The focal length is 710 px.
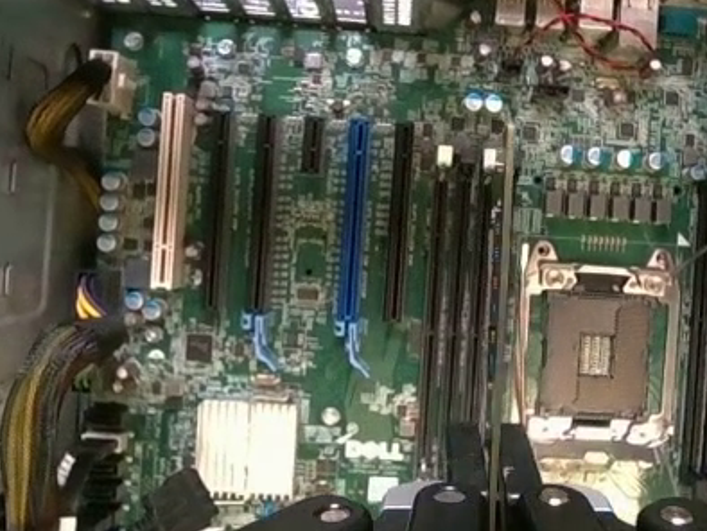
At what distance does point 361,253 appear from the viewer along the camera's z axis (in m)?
0.322

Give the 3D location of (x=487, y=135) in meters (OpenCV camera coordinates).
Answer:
(0.062, -0.060, 0.322)

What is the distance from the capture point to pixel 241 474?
1.068 feet

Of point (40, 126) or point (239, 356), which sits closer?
point (40, 126)

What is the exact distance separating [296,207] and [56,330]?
0.378ft

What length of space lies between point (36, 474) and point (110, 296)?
8.5 cm

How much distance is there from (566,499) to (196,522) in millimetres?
209

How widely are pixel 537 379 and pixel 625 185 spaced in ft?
0.327

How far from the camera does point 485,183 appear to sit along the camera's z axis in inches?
12.53

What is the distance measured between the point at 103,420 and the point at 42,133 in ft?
0.436

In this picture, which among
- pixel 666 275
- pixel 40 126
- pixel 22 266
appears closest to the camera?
pixel 40 126

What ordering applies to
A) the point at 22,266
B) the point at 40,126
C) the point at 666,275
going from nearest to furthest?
the point at 40,126, the point at 22,266, the point at 666,275

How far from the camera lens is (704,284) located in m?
0.316

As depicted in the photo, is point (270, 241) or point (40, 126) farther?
point (270, 241)

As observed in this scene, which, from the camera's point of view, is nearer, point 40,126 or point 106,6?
point 40,126

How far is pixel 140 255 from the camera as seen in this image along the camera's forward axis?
0.332 meters

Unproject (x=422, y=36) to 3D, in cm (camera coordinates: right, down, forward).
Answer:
(3.2, -10.6, 32.3)

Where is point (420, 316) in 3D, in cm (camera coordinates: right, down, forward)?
(3.1, 2.4, 32.7)

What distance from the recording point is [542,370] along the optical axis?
1.055 feet

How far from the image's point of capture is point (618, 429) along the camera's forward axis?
0.320 m

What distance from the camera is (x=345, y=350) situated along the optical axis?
0.327 metres

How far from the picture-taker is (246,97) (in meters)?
0.328

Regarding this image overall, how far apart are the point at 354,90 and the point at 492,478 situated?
0.759 feet
